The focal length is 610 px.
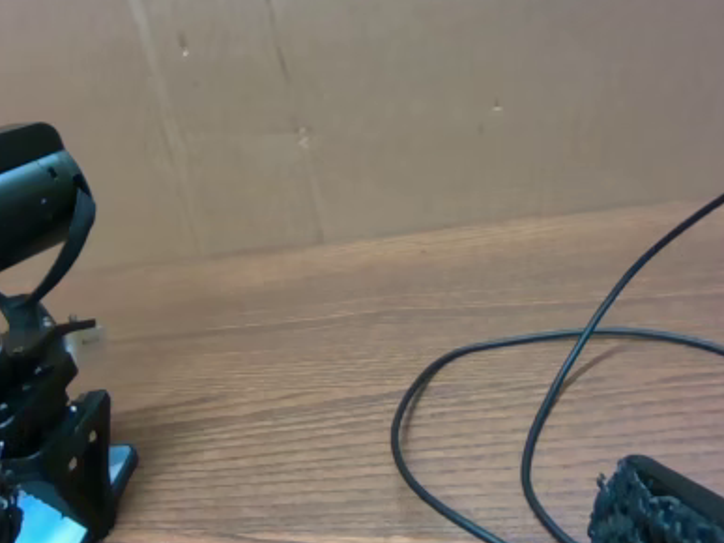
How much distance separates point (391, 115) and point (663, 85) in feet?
0.782

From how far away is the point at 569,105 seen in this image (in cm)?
56.2

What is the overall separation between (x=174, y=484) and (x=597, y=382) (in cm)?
26.8

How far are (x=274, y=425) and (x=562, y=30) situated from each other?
0.411 metres

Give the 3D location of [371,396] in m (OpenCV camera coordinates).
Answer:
(0.006, 0.084, 0.413)

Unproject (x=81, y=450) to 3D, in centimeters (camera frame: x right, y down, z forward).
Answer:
(-14.6, 9.3, 30.5)

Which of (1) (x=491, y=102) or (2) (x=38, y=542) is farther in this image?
(1) (x=491, y=102)

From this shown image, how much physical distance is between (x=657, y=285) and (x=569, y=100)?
0.637 feet

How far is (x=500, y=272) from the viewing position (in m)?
0.526

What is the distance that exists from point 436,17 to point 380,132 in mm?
116

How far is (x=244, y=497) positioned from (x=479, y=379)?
0.548ft

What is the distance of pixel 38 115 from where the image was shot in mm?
645

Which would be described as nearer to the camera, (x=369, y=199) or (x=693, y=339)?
(x=693, y=339)

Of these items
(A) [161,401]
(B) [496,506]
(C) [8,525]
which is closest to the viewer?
(C) [8,525]

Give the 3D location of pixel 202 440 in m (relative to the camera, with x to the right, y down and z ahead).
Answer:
(-0.107, 0.114, 0.403)

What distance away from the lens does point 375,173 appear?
2.028ft

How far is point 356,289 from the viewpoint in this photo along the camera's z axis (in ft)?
1.812

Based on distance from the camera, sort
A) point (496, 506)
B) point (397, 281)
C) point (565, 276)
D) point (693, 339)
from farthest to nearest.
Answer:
1. point (397, 281)
2. point (565, 276)
3. point (693, 339)
4. point (496, 506)

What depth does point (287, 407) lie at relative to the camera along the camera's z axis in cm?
41.7

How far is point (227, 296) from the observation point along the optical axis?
1.930 feet

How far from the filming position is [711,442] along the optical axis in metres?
0.326

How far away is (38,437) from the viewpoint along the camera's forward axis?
29.7 centimetres

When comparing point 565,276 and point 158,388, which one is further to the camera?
point 565,276
